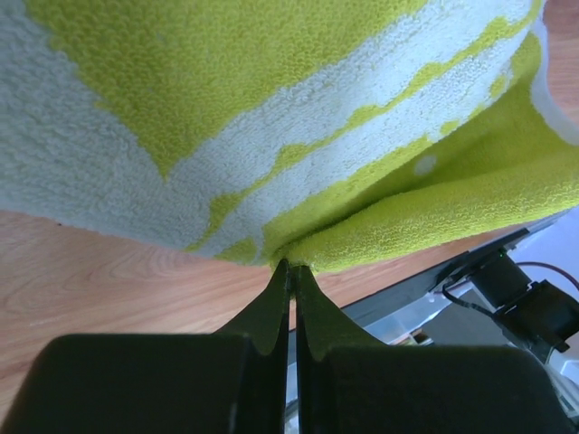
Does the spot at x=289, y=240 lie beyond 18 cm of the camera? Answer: Nope.
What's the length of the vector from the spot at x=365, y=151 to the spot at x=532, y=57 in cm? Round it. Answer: About 7 cm.
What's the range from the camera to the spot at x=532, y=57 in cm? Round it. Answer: About 12 cm.
